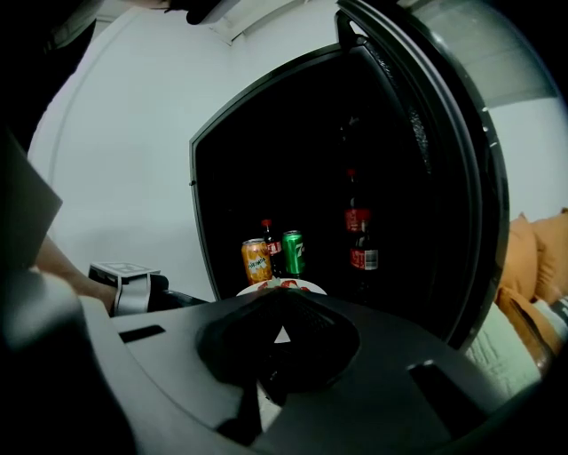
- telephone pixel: Can't see any telephone
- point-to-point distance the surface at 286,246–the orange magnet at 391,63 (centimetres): Can't see any orange magnet
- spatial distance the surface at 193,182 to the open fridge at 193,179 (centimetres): 0.7
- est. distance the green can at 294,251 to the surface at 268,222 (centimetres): 9.8
